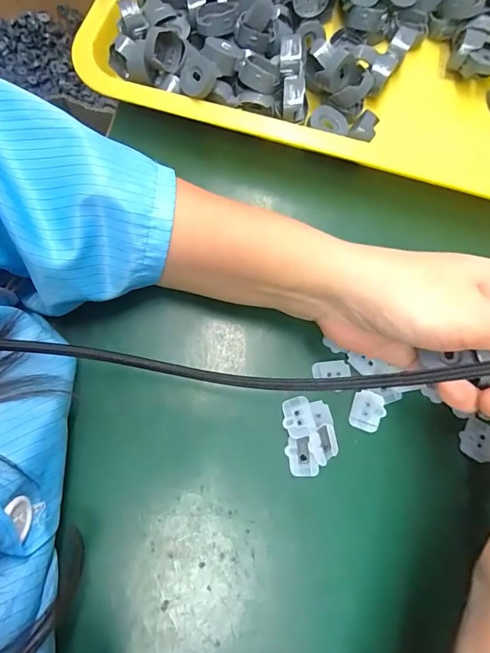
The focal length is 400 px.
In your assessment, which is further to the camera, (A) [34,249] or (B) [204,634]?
(B) [204,634]

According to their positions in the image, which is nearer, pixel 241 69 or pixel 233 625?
pixel 233 625

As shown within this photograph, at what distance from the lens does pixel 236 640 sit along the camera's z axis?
0.733ft

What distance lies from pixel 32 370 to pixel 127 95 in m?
0.187

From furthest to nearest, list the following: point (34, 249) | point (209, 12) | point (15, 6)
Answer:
1. point (15, 6)
2. point (209, 12)
3. point (34, 249)

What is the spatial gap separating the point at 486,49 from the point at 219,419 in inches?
12.46

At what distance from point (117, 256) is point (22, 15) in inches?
43.46

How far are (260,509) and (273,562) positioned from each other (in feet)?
0.083

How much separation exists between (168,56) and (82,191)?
0.144m

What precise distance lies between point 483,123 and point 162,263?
25.9cm

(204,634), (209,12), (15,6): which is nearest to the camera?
(204,634)

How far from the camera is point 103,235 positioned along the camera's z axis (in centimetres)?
19.4

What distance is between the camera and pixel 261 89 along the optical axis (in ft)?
0.834

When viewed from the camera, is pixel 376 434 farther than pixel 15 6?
No

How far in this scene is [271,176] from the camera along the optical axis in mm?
286

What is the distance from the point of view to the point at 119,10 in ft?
0.833

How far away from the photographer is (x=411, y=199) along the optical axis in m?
0.287

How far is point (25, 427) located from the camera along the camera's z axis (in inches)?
7.20

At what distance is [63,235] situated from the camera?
18.6cm

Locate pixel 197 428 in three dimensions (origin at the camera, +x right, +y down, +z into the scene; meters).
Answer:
(-0.032, 0.060, 0.256)

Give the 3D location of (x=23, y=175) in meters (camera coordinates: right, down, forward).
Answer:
(-0.116, -0.081, 0.184)

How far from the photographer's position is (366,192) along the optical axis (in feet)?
0.948

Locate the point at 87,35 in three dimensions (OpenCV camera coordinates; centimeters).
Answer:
(-11.4, -21.3, 24.8)
